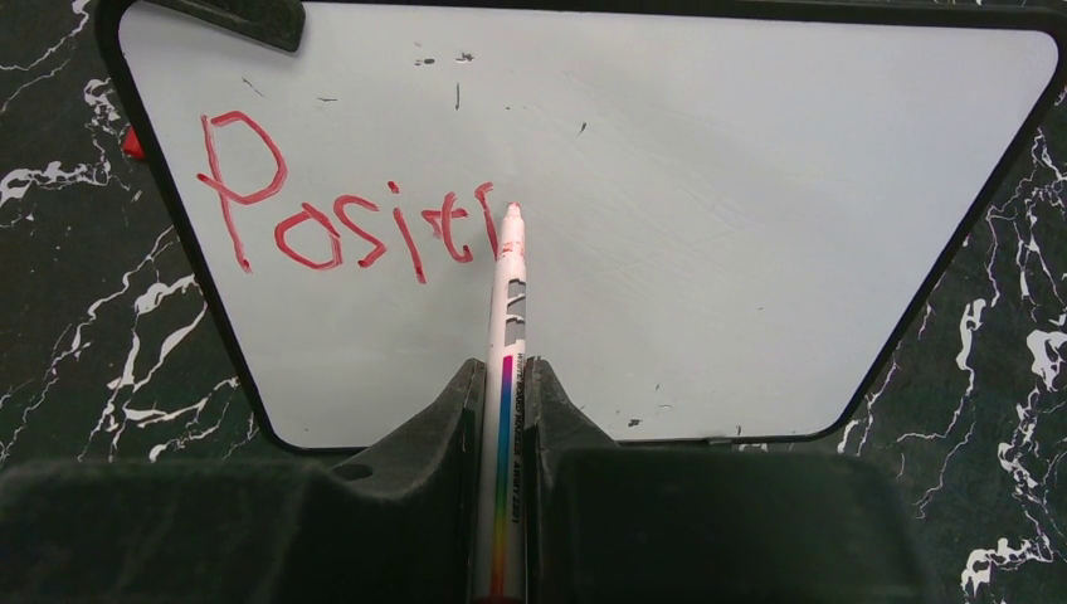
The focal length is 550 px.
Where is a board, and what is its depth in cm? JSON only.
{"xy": [742, 162], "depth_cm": 18.9}
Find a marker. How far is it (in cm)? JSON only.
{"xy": [501, 510], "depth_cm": 11.1}
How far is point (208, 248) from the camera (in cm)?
19.8
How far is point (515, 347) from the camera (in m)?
0.143
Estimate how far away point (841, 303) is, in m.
0.234
